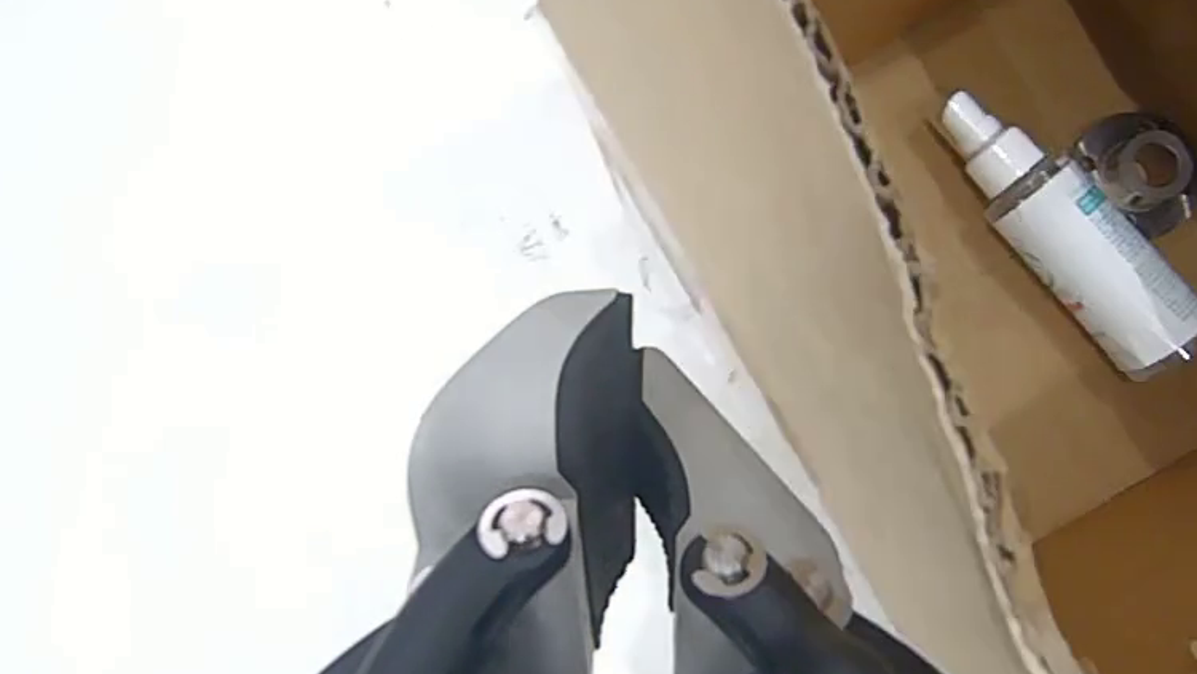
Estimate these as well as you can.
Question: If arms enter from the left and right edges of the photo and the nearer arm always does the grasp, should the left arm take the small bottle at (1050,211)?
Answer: no

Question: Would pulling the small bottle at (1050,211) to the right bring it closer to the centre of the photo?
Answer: no

